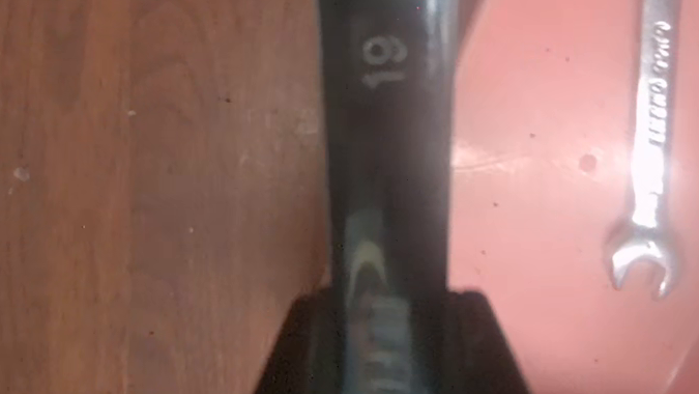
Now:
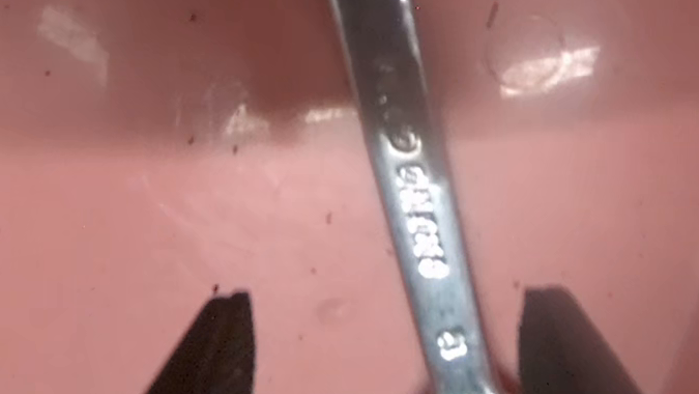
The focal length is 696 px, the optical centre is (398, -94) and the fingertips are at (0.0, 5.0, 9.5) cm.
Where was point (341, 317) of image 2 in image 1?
[590, 168]
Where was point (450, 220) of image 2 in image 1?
[658, 116]
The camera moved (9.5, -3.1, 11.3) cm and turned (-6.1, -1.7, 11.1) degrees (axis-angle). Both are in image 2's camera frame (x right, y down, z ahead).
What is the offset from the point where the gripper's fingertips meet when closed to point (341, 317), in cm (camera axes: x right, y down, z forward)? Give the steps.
In image 1: (590, 168)
Lens distortion: small
With the camera's turn undone = (590, 168) rotated by (6.1, 1.7, -11.1) degrees = (645, 47)
Shift in x = 645 - 341 = 304 px
Pixels from centre = 645 - 398 = 247 px
Depth = (focal length × move right - pixels from centre × move ahead) / shift = (696 × 9.5 - 247 × 11.3) / 304 = (6612 - 2791.1) / 304 = 3820.9 / 304 = 12.6 cm
Right of the camera ≈ -1.0 cm
Down from the camera ≈ 7.0 cm
From the fingertips = (right, down, depth) - fingertips = (-1.0, 7.0, 12.6) - (0.0, 5.0, 9.5) = (-1.0, 2.0, 3.1) cm
Would the fingertips close on that exact spot? no
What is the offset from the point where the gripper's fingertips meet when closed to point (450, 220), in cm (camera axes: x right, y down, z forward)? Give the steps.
In image 1: (658, 116)
Lens distortion: small
With the camera's turn undone = (658, 116) rotated by (6.1, 1.7, -11.1) degrees = (704, -15)
Shift in x = 704 - 450 = 254 px
Pixels from centre = 704 - 398 = 306 px
Depth = (focal length × move right - pixels from centre × move ahead) / shift = (696 × 9.5 - 306 × 11.3) / 254 = (6612 - 3457.8) / 254 = 3154.2 / 254 = 12.4 cm
Right of the camera ≈ 0.9 cm
Down from the camera ≈ 5.2 cm
From the fingertips = (right, down, depth) - fingertips = (0.9, 5.2, 12.4) - (0.0, 5.0, 9.5) = (0.9, 0.2, 2.9) cm
Would the fingertips close on that exact spot? no
